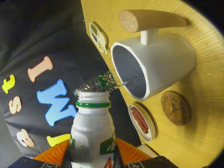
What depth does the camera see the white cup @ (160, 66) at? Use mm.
Around 95 mm
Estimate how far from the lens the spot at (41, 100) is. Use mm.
Around 643 mm
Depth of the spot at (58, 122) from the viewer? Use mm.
Around 628 mm
